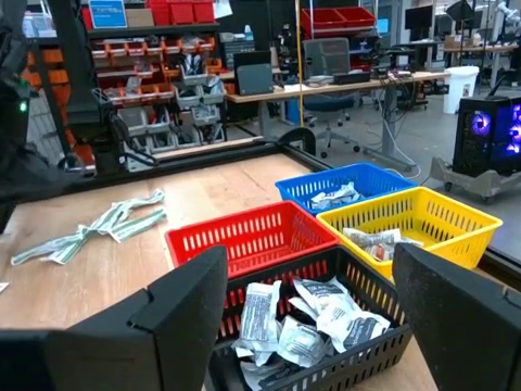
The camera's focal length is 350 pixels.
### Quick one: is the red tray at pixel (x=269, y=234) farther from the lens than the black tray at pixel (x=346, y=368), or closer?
farther

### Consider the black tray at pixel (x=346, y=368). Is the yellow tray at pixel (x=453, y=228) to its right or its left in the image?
right

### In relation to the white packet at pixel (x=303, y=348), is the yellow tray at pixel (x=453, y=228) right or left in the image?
right

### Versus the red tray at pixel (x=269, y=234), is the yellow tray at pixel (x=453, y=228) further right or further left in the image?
right

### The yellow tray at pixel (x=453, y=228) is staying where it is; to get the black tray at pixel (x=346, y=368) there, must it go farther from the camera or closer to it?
farther

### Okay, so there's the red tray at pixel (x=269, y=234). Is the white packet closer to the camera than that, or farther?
closer

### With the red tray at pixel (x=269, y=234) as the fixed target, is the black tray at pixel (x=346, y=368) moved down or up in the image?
up

